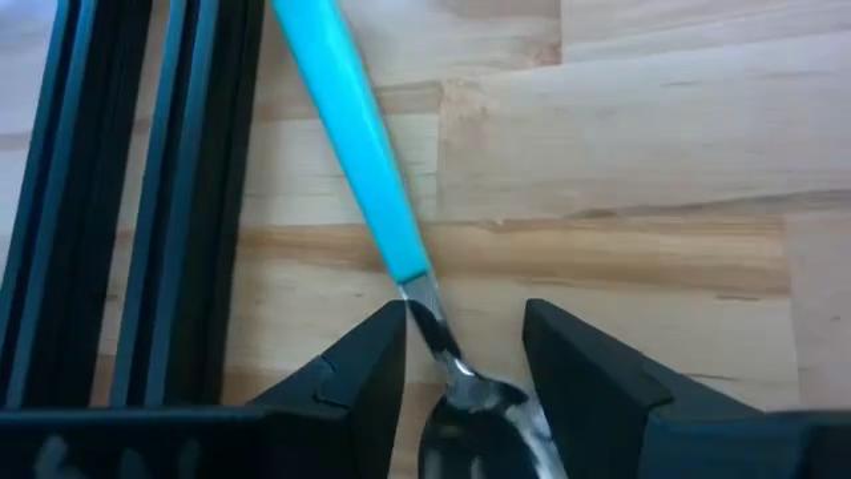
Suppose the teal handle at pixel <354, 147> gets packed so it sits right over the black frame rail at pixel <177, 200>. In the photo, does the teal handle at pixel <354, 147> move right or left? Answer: Left
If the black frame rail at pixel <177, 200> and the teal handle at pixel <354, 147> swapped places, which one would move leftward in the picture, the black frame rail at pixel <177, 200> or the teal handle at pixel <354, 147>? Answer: The teal handle
